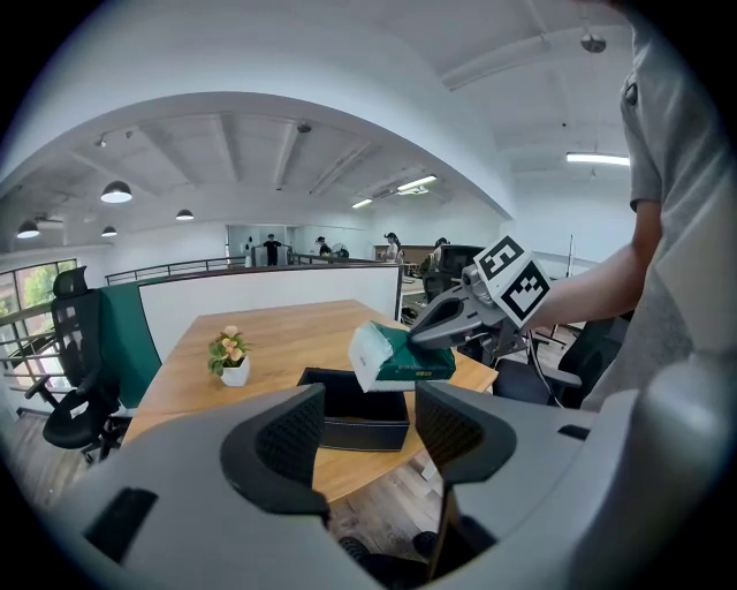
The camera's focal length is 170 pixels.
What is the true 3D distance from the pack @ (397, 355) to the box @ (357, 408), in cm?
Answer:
approx 23 centimeters
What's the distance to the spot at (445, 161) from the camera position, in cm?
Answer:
Its depth is about 154 centimeters.
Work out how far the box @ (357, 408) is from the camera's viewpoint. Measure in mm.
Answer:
That's 344 millimeters.
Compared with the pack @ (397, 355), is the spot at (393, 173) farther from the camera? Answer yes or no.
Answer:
Yes.
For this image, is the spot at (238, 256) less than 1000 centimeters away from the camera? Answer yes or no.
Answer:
Yes.
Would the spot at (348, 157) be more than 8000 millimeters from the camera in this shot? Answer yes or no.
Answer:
No.
